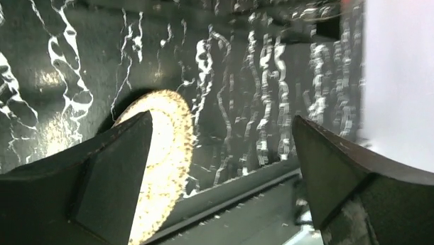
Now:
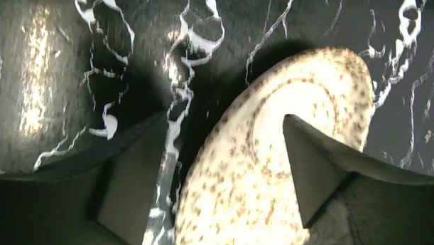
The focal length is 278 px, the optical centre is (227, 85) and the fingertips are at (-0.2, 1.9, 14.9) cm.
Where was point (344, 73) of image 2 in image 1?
[170, 100]
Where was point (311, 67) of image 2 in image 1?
[149, 103]
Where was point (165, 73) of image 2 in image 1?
[61, 129]
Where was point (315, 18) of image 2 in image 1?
[146, 74]
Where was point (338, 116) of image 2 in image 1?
[175, 124]
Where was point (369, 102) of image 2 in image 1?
[187, 112]
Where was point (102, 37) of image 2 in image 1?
[17, 119]
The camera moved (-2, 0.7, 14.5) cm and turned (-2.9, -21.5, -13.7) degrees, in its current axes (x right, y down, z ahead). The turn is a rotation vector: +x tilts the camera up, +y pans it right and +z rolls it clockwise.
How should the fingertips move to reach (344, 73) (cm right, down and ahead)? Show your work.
Same point in image 1: (170, 100)
Lens distortion: small
With the camera's turn undone = (170, 100) rotated by (2.9, 21.5, 13.7) degrees = (274, 85)
Parallax in x = 274 - 344 = -70 px
Pixels from centre = 274 - 227 = 47 px
Depth = (focal length · move right - pixels from centre · move ahead) / parallax = (278 · (-2) - 47 · 14.5) / (-70) = (-556 - 681.5) / (-70) = -1237.5 / (-70) = 17.7 cm
Right of the camera = (x - centre x) · depth / focal length = (344 - 227) · 17.7 / 278 = 7.4 cm
Down from the camera = (y - centre y) · depth / focal length = (73 - 85) · 17.7 / 278 = -0.8 cm
From the fingertips = (right, down, depth) - fingertips = (7.4, -0.8, 17.7) - (-0.2, 1.9, 14.9) = (7.6, -2.7, 2.8) cm
If I closed now, would that point be between the fingertips? no
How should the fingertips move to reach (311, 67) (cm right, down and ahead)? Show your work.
Same point in image 1: (149, 103)
Lens distortion: small
With the camera's turn undone = (149, 103) rotated by (2.9, 21.5, 13.7) degrees = (254, 82)
Parallax in x = 254 - 311 = -57 px
Pixels from centre = 254 - 227 = 27 px
Depth = (focal length · move right - pixels from centre · move ahead) / parallax = (278 · (-2) - 27 · 14.5) / (-57) = (-556 - 391.5) / (-57) = -947.5 / (-57) = 16.6 cm
Right of the camera = (x - centre x) · depth / focal length = (311 - 227) · 16.6 / 278 = 5.0 cm
Down from the camera = (y - centre y) · depth / focal length = (67 - 85) · 16.6 / 278 = -1.1 cm
From the fingertips = (right, down, depth) - fingertips = (5.0, -1.1, 16.6) - (-0.2, 1.9, 14.9) = (5.2, -3.0, 1.7) cm
If I closed now, would that point be between the fingertips? no
